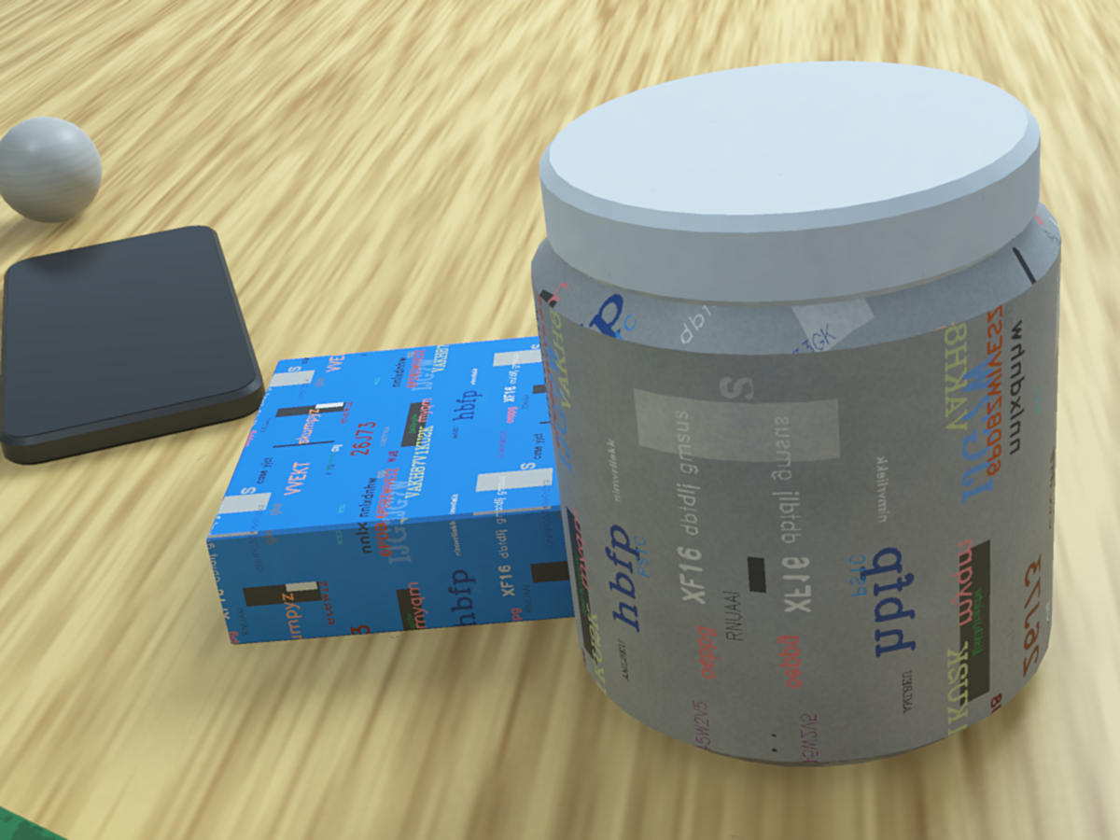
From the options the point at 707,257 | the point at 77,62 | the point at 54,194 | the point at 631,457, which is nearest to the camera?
the point at 707,257

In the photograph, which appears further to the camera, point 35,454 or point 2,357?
point 2,357

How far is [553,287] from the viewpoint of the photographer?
27.6 cm

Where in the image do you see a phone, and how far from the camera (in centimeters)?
(122, 346), 47.1 centimeters

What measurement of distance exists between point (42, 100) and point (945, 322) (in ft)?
1.967

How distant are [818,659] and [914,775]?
0.103 feet

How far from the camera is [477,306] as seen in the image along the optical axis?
1.603 ft

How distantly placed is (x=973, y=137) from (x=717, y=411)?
60 mm

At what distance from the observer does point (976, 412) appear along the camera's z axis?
0.851 ft

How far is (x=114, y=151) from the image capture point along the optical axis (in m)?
0.672

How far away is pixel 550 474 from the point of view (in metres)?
0.339

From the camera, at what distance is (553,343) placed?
0.909ft

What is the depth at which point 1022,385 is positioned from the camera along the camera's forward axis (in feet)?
0.870

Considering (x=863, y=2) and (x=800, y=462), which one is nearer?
(x=800, y=462)

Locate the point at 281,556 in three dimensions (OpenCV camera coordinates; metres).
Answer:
(-0.055, 0.027, 0.334)

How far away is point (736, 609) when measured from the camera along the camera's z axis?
0.891 ft

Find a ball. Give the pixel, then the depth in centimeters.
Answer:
(49, 169), 57.8 centimeters

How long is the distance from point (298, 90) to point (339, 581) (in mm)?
431

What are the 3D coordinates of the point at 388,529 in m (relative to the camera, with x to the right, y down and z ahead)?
(-0.034, 0.022, 0.330)
